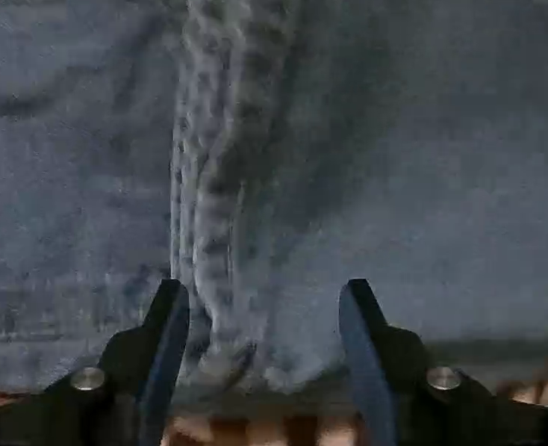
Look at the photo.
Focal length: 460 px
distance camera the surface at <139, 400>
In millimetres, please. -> 74 mm.
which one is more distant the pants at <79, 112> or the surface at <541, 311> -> The surface at <541, 311>.
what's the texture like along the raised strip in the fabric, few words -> puckered, with faded ridges
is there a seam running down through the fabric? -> Yes, a thick stitched seam runs down it left of center.
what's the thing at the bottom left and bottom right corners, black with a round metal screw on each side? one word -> Gripper
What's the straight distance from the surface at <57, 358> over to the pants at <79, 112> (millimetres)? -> 87 mm.
